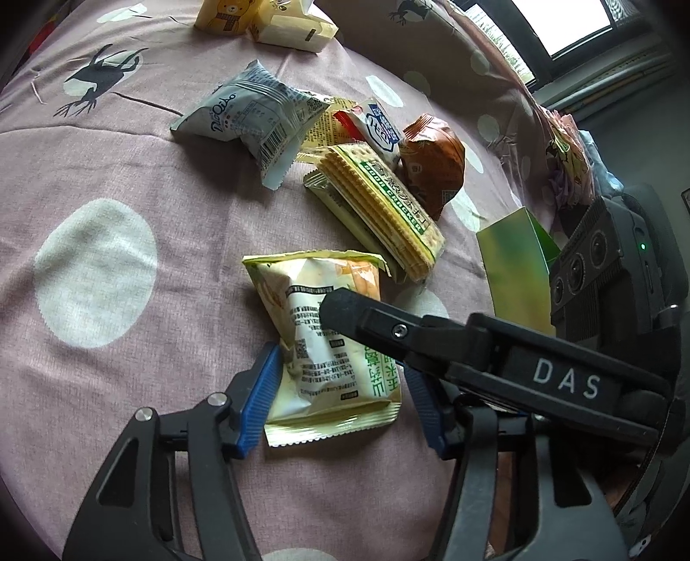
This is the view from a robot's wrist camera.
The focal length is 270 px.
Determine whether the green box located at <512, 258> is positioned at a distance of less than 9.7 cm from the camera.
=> No
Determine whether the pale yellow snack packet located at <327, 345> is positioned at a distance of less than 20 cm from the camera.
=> Yes
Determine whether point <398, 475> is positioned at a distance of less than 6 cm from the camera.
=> No
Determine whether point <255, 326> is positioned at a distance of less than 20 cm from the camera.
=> Yes
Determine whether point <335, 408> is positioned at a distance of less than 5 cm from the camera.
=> No
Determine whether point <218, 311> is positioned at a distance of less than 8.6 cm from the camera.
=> No
